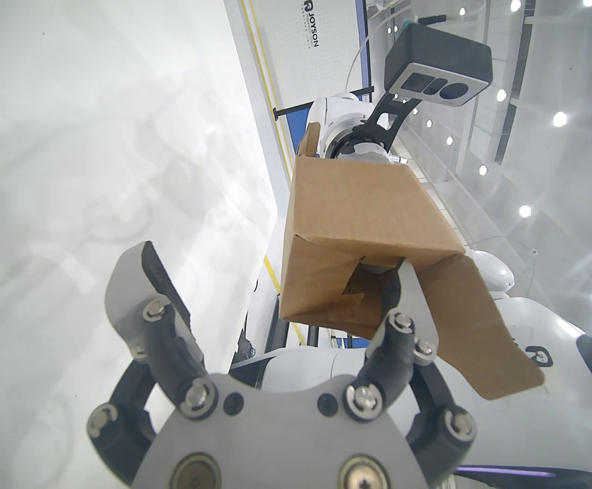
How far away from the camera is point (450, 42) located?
5.15 inches

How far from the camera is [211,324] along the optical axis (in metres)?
0.345

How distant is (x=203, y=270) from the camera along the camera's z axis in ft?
1.102

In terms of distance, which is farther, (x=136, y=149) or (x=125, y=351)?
(x=136, y=149)

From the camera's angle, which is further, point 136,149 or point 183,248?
point 183,248

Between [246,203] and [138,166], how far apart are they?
283mm

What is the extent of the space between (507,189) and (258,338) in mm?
4737

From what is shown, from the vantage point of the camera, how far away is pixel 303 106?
266.7cm

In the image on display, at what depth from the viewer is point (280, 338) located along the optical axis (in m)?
2.124

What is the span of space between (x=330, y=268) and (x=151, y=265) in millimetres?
83

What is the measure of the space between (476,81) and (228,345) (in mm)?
444

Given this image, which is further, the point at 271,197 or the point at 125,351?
the point at 271,197

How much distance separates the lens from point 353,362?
467 mm

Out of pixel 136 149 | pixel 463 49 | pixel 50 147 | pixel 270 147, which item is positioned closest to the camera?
pixel 463 49

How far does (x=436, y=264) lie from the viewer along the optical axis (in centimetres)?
10.6

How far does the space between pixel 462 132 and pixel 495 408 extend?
5.860 m

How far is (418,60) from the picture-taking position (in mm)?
131

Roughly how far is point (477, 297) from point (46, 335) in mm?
261

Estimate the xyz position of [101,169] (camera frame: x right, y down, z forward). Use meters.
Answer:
(-0.165, -0.072, 0.194)

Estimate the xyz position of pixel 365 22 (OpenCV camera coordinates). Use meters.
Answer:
(0.824, -2.264, 2.058)

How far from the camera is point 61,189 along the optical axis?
16.1cm

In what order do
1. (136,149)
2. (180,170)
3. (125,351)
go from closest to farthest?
(125,351) < (136,149) < (180,170)

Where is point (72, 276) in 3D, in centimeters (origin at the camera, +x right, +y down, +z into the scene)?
(-16.6, 2.2, 16.6)
